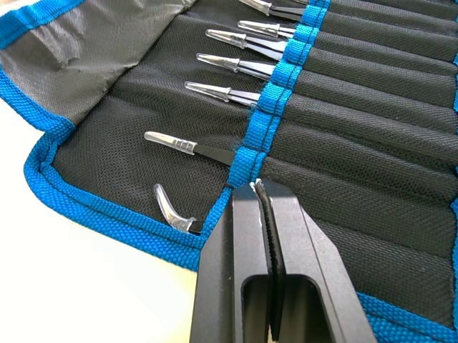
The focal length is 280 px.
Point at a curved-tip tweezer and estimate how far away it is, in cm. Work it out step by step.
Location: (273, 49)
Edges: (217, 39), (283, 51)
Apparent size = sqrt((283 - 217)**2 + (51 - 39)**2) = 67 px
Real size ~ 3.7 cm
Distance = focal length * real size / apparent size = 280 * 3.7 / 67 = 15.5 cm
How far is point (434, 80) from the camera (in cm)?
13.3
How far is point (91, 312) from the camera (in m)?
0.092
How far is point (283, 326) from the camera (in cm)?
6.1
